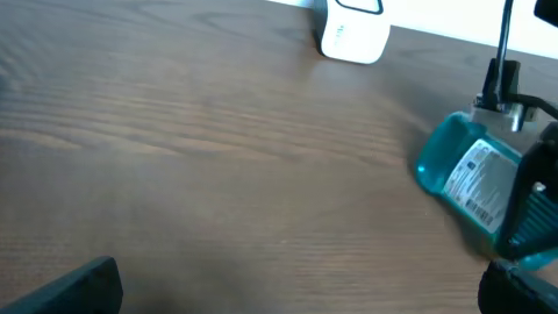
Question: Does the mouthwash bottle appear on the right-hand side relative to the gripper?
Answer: yes

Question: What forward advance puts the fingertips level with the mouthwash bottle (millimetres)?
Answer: 207 mm.

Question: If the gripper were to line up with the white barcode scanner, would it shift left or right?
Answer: My answer: right.

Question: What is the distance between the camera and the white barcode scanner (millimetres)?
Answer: Its depth is about 474 mm.

